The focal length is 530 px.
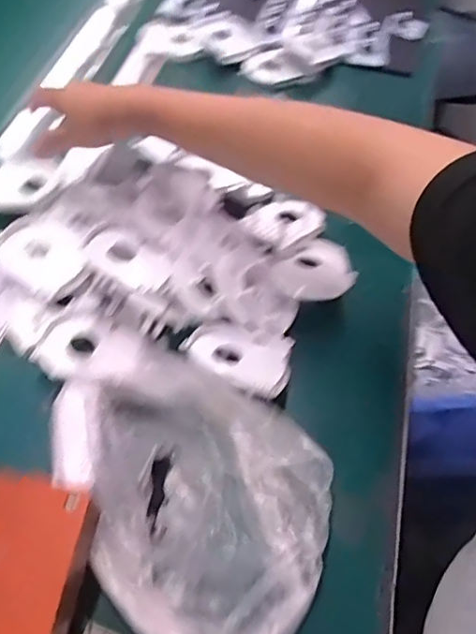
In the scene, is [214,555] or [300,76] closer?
[214,555]

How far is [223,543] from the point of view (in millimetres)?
368

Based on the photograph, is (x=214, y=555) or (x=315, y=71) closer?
(x=214, y=555)

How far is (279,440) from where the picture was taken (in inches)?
15.44

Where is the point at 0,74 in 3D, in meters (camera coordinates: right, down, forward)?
(-0.421, -0.430, 0.950)

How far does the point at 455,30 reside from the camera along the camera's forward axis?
1.00 metres

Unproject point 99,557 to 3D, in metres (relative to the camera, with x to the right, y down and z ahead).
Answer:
(-0.090, 0.157, 0.345)

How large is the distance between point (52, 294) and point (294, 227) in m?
0.23

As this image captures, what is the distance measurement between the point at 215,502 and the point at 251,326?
0.15 meters

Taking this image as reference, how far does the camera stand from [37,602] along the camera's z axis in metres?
0.30

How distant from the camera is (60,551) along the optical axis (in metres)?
0.32

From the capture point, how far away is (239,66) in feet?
2.26

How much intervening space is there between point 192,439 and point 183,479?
3.0cm

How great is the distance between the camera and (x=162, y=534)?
38.3 centimetres

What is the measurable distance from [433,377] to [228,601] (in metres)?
0.52

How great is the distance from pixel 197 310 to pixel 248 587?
0.702 ft

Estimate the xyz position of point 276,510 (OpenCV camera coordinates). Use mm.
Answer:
(28, 138, 378)

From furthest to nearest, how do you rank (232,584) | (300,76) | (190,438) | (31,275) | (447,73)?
(447,73)
(300,76)
(31,275)
(190,438)
(232,584)

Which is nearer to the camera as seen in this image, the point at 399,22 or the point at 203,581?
the point at 203,581

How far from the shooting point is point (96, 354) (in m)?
0.43

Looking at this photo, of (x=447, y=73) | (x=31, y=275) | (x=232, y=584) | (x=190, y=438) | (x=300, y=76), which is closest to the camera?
(x=232, y=584)

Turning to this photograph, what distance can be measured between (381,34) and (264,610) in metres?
0.74

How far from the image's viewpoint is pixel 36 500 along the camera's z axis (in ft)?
1.08
